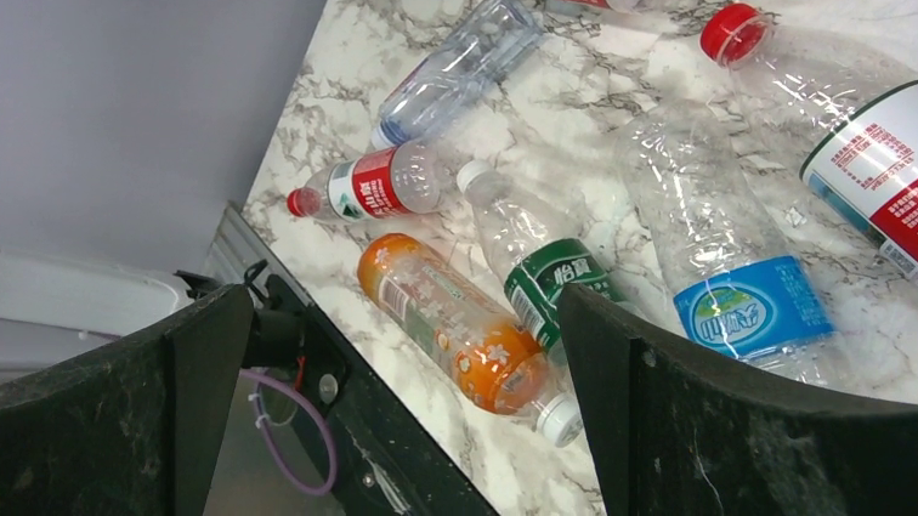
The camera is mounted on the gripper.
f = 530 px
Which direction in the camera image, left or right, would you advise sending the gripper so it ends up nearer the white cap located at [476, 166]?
Right.
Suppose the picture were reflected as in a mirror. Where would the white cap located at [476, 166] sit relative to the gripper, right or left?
Left.
